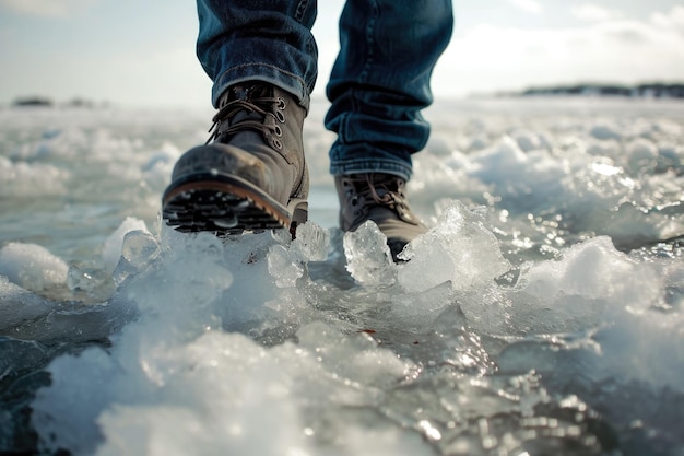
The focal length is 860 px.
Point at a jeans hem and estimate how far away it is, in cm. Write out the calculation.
Pixel: (263, 77)
Edges: (216, 78), (306, 85)
Apparent size = √((306 − 216)² + (85 − 78)²) = 90 px
Real size ≈ 10.3 cm
Depth = focal length × real size ÷ apparent size = 860 × 10.3 ÷ 90 = 98.4 cm
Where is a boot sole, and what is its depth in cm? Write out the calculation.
Pixel: (227, 207)
Edges: (163, 201), (307, 213)
Apparent size = √((307 − 163)² + (213 − 201)²) = 144 px
Real size ≈ 14.2 cm
Depth = focal length × real size ÷ apparent size = 860 × 14.2 ÷ 144 = 84.8 cm
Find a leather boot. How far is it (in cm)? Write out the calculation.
Pixel: (244, 167)
Edges: (196, 231), (293, 97)
Apparent size = √((293 − 196)² + (231 − 97)²) = 165 px
Real size ≈ 16.8 cm
Depth = focal length × real size ÷ apparent size = 860 × 16.8 ÷ 165 = 87.6 cm
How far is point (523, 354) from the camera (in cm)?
77.7
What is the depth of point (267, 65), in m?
0.982
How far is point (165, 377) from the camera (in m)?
0.711
